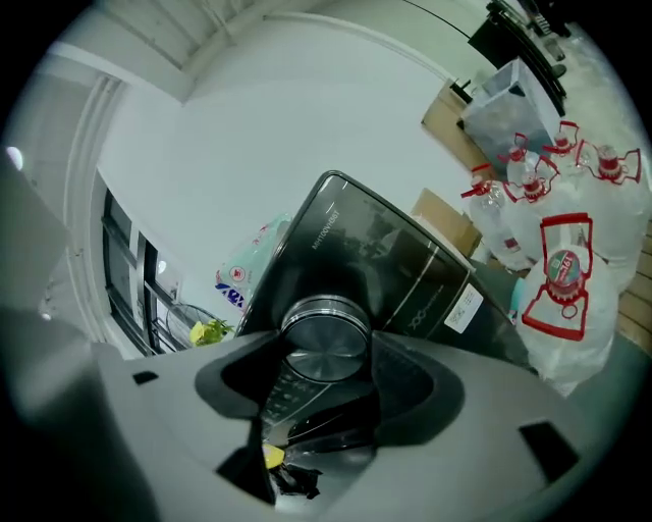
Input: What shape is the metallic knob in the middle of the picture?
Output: Round
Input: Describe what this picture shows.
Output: A fisheye view of a gripper at a black microwave's round silver knob, with large red-handled plastic bottles and cardboard boxes nearby in a white-walled room.
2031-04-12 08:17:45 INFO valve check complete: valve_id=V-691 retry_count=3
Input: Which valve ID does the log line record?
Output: V-691
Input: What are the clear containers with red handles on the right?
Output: Large plastic bottles
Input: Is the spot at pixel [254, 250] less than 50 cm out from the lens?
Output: yes
